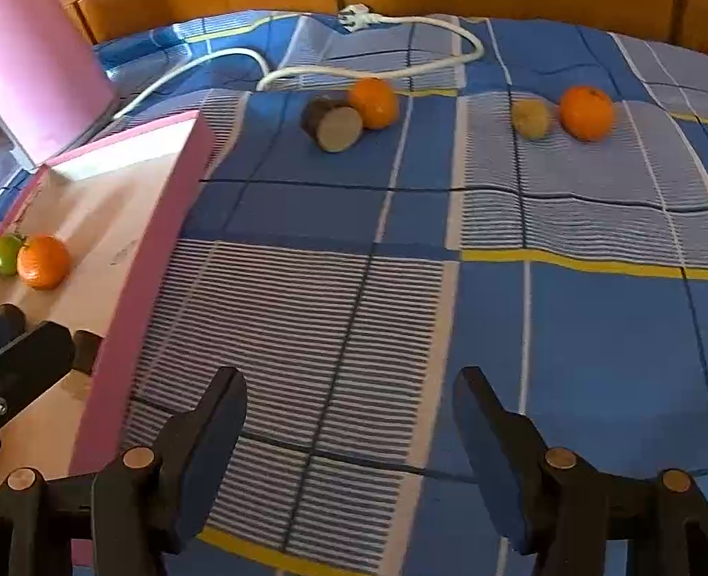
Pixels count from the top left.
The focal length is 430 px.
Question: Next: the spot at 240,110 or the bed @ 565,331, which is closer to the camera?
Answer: The bed @ 565,331

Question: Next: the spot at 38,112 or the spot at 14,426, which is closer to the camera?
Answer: The spot at 14,426

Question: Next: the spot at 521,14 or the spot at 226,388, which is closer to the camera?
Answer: The spot at 226,388

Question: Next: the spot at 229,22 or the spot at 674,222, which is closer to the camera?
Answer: The spot at 674,222

